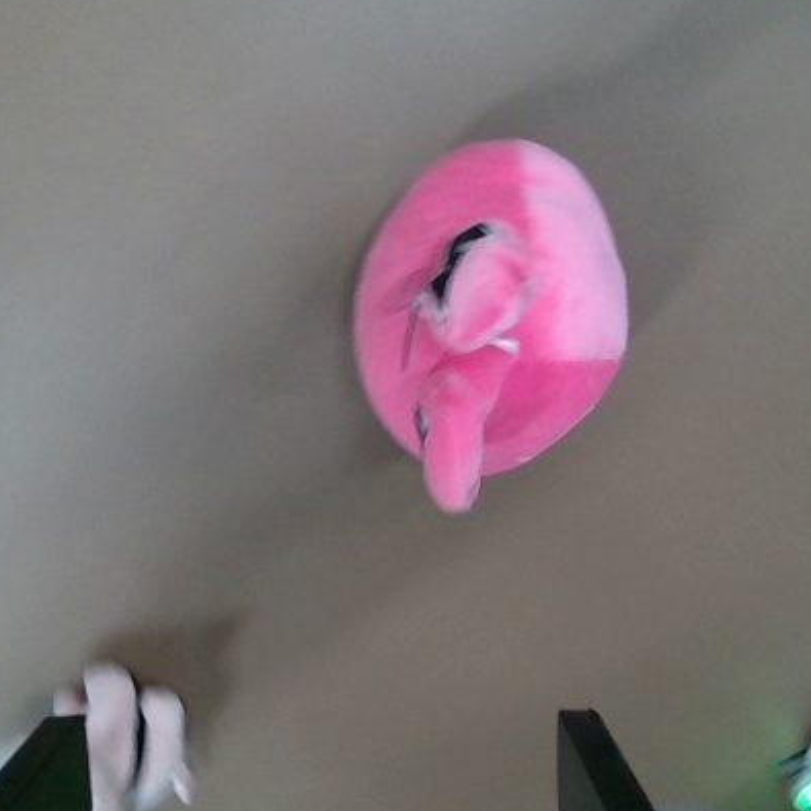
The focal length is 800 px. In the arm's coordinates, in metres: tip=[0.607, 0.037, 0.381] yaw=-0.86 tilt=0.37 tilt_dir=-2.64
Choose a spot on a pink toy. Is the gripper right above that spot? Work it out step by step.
Pink toy: at (493, 329)
Spot straight below the gripper: (390, 300)
Error right in the image ≈ 0.048 m
Error up in the image ≈ 0.011 m (as if seen from straight overhead; perspective puts the point's pixel below the landing spot)
Image right, in the arm's axes = (cos(yaw), sin(yaw)) = (cos(-0.86), sin(-0.86)) = (0.652, -0.758)
Image up, in the arm's axes = (-sin(yaw), cos(yaw)) = (0.758, 0.652)
Move = error right × image right + error up × image up = 0.048 × (0.652, -0.758) + 0.011 × (0.758, 0.652) = (0.040, -0.029) m
New position = tip + move = (0.607, 0.037) + (0.040, -0.029) = (0.647, 0.008) m
Distance to move = √(0.040² + (-0.029)²) = 0.049 m
Lined up (within 0.02 m)? 0.049 ≥ 0.02, so no
